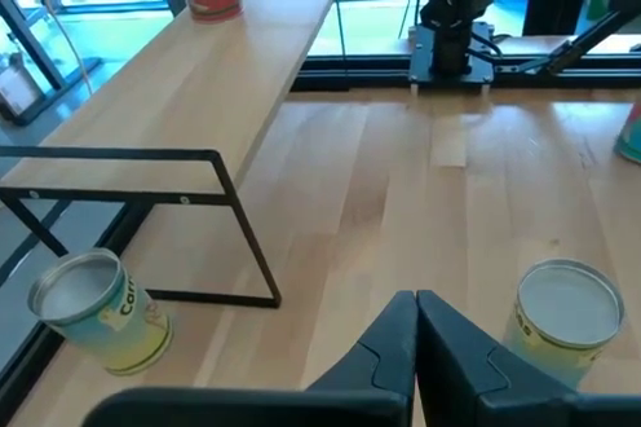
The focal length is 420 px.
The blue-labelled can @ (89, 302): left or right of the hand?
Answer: Left.
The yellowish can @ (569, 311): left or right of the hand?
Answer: Right.
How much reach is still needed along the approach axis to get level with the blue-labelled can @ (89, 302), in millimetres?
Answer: 186 millimetres.
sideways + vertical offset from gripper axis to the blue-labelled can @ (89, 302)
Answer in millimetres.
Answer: 229 millimetres left, 101 millimetres down.
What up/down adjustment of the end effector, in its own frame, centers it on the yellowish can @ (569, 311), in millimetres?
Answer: 86 millimetres down.
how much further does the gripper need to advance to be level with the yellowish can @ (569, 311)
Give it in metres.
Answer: 0.148 metres.
